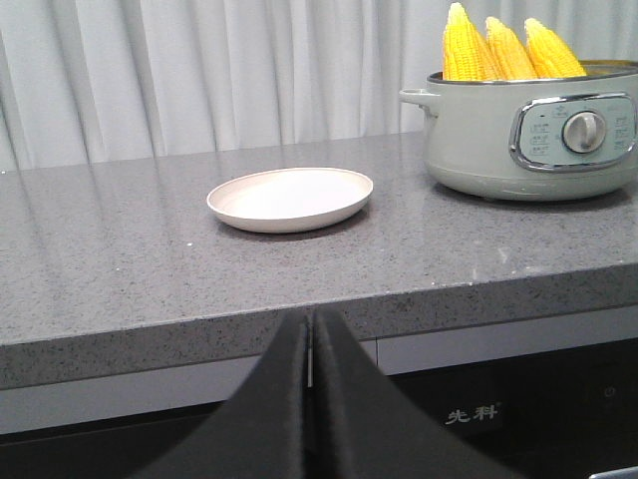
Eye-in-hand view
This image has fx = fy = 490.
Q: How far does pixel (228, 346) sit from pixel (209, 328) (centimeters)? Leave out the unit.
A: 2.2
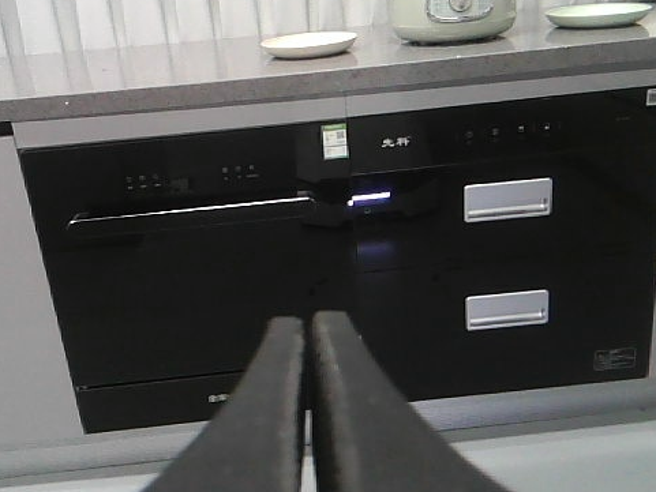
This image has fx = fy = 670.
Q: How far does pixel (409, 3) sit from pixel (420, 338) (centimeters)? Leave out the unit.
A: 66.3
